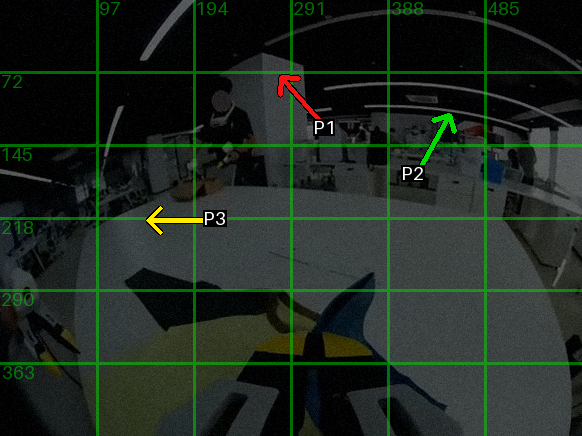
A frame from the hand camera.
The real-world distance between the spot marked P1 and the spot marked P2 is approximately 492cm.
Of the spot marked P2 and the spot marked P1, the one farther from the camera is the spot marked P2.
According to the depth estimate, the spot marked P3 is 98cm from the camera.
